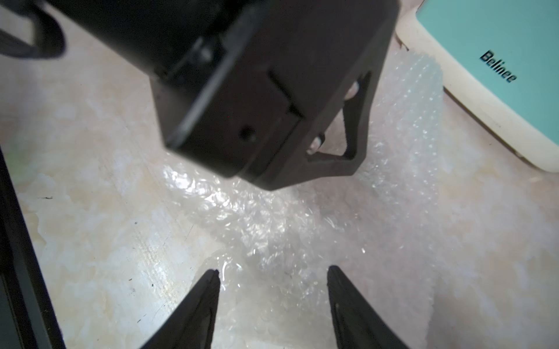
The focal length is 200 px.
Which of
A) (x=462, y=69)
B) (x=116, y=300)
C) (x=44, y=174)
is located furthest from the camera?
(x=462, y=69)

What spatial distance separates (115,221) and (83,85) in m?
0.175

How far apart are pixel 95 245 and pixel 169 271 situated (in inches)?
3.05

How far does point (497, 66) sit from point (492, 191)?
0.464 ft

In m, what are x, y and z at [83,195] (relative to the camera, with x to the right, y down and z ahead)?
(-0.200, 0.026, 0.206)

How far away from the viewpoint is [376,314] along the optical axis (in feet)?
0.220

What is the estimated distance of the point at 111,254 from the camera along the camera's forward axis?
0.191 meters

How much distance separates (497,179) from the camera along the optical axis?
0.254 meters

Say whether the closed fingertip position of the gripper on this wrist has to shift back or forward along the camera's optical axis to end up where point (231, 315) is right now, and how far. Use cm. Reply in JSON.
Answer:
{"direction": "forward", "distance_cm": 8.8}

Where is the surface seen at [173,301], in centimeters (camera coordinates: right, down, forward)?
(-9.2, 11.5, 18.2)

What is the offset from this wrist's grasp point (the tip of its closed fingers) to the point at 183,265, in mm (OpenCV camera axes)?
(-89, 38, 97)

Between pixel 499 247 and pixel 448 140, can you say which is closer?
pixel 499 247

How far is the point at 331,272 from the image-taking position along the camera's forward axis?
0.091 metres

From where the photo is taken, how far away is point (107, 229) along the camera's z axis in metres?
0.197

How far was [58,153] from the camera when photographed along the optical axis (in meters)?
0.218

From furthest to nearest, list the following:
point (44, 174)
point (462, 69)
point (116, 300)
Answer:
point (462, 69)
point (44, 174)
point (116, 300)

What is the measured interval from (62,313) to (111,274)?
0.044m

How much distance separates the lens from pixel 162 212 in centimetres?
20.7

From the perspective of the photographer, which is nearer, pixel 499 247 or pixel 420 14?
pixel 499 247

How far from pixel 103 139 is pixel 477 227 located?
448 mm

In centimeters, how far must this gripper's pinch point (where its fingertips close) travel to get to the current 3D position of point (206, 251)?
12.6

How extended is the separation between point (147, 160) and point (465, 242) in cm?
37.3

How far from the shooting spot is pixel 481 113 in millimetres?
262

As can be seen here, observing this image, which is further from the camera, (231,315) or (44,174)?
(44,174)

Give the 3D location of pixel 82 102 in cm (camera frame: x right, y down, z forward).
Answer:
(-23.5, -7.6, 24.1)

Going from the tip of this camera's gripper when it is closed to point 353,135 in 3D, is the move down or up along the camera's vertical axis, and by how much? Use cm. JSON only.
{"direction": "up", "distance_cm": 6.8}

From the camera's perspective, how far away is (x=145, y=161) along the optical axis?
223mm
